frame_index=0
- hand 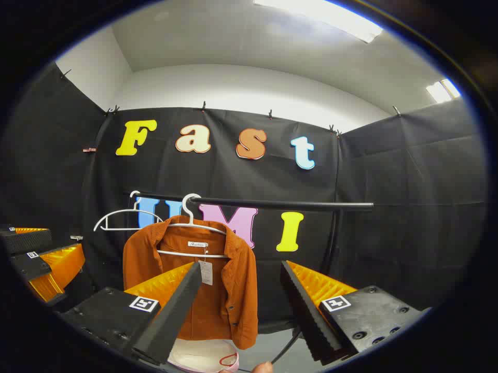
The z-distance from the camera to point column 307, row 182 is 111.8 cm.
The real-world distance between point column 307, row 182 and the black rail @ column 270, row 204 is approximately 87.9 cm.
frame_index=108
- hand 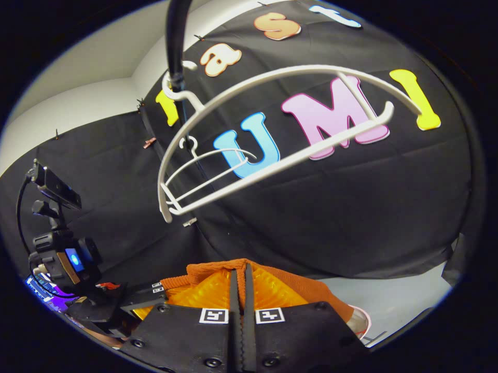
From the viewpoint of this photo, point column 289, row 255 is 96.4 cm away.
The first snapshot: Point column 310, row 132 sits 124.9 cm from the camera.
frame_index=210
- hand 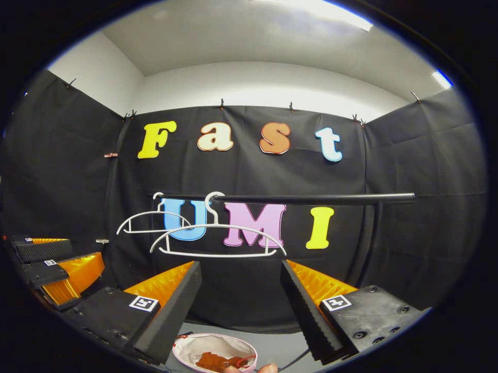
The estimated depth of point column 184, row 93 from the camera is 132.6 cm.
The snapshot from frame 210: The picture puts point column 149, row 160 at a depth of 98.1 cm.
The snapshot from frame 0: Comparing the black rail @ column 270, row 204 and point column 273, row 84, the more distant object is point column 273, row 84.
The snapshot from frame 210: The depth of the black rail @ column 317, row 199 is 26.2 cm.
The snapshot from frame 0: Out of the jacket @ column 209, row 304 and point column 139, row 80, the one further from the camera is point column 139, row 80.
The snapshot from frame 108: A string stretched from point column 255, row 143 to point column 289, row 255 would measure 79.4 cm.
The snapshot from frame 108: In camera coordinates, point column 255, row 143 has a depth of 79.4 cm.
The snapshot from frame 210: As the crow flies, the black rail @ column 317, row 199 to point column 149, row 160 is 109.6 cm.
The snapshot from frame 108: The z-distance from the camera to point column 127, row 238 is 73.0 cm.
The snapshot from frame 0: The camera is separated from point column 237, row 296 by 39.3 cm.
